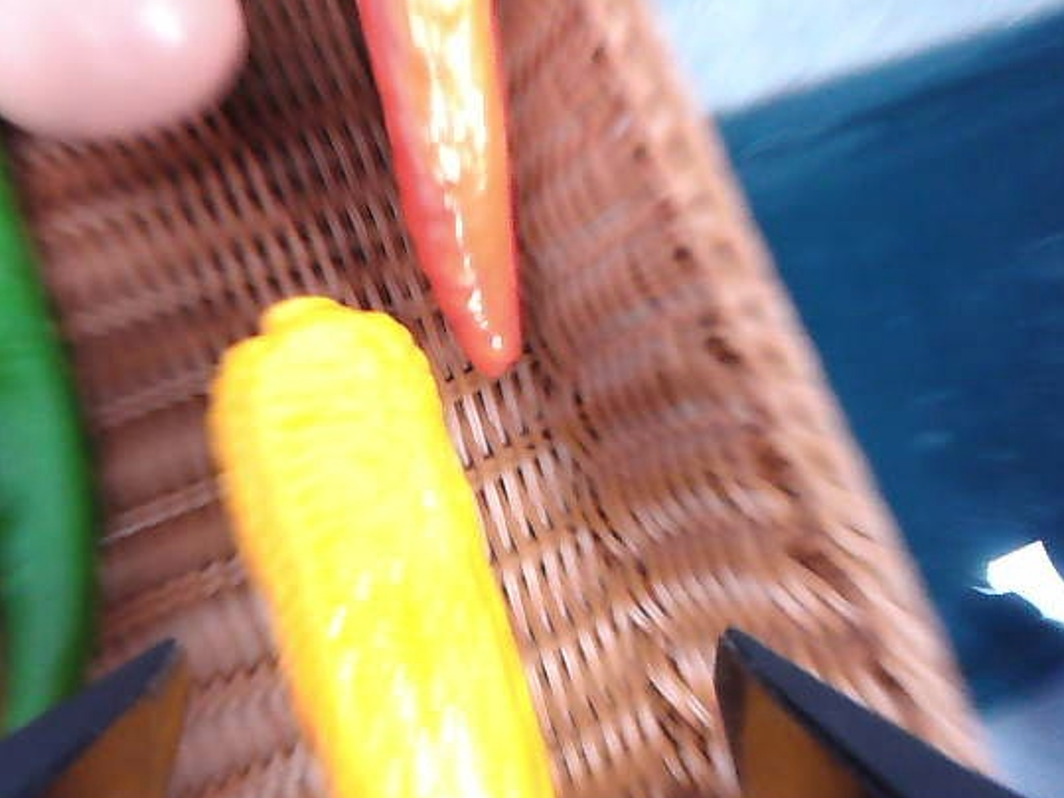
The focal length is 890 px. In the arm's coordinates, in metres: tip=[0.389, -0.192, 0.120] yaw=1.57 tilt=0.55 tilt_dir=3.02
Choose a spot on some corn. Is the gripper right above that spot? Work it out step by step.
Corn: pixel (383, 619)
Where the gripper would land: (444, 648)
Gap right in the picture ~ -0.012 m
Gap up in the picture ~ 0.006 m
Picture right, in the arm's axes = (cos(yaw), sin(yaw)) = (cos(1.57), sin(1.57)) = (0.001, 1.000)
Picture up, in the arm's axes = (-sin(yaw), cos(yaw)) = (-1.000, 0.001)
Move = gap right * picture right + gap up * picture up = -0.012 * (0.001, 1.000) + 0.006 * (-1.000, 0.001) = (-0.006, -0.012) m
Target = tip + move = (0.389, -0.192) + (-0.006, -0.012) = (0.383, -0.204) m
Distance to move = sqrt((-0.006)**2 + (-0.012)**2) = 0.013 m
Lined up (within 0.02 m)? 0.013 < 0.02, so yes
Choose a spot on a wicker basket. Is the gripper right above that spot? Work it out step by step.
Wicker basket: pixel (658, 482)
Where the gripper would land: (444, 648)
Gap right in the picture ~ 0.049 m
Gap up in the picture ~ 0.035 m
Picture right, in the arm's axes = (cos(yaw), sin(yaw)) = (cos(1.57), sin(1.57)) = (0.001, 1.000)
Picture up, in the arm's axes = (-sin(yaw), cos(yaw)) = (-1.000, 0.001)
Move = gap right * picture right + gap up * picture up = 0.049 * (0.001, 1.000) + 0.035 * (-1.000, 0.001) = (-0.035, 0.049) m
Target = tip + move = (0.389, -0.192) + (-0.035, 0.049) = (0.354, -0.143) m
Distance to move = sqrt((-0.035)**2 + 0.049**2) = 0.060 m
Lined up (within 0.02 m)? 0.060 >= 0.02, so no
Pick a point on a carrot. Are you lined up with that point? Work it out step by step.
Carrot: pixel (441, 147)
Where the gripper would land: (444, 648)
Gap right in the picture ~ 0.000 m
Gap up in the picture ~ 0.105 m
Picture right, in the arm's axes = (cos(yaw), sin(yaw)) = (cos(1.57), sin(1.57)) = (0.001, 1.000)
Picture up, in the arm's axes = (-sin(yaw), cos(yaw)) = (-1.000, 0.001)
Move = gap right * picture right + gap up * picture up = 0.000 * (0.001, 1.000) + 0.105 * (-1.000, 0.001) = (-0.105, 0.000) m
Target = tip + move = (0.389, -0.192) + (-0.105, 0.000) = (0.284, -0.192) m
Distance to move = sqrt((-0.105)**2 + 0.000**2) = 0.105 m
Lined up (within 0.02 m)? 0.105 >= 0.02, so no
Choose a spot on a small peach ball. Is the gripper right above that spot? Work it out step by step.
Small peach ball: pixel (97, 42)
Where the gripper would land: (444, 648)
Gap right in the picture ~ -0.072 m
Gap up in the picture ~ 0.125 m
Picture right, in the arm's axes = (cos(yaw), sin(yaw)) = (cos(1.57), sin(1.57)) = (0.001, 1.000)
Picture up, in the arm's axes = (-sin(yaw), cos(yaw)) = (-1.000, 0.001)
Move = gap right * picture right + gap up * picture up = -0.072 * (0.001, 1.000) + 0.125 * (-1.000, 0.001) = (-0.125, -0.072) m
Target = tip + move = (0.389, -0.192) + (-0.125, -0.072) = (0.264, -0.264) m
Distance to move = sqrt((-0.125)**2 + (-0.072)**2) = 0.144 m
Lined up (within 0.02 m)? 0.144 >= 0.02, so no
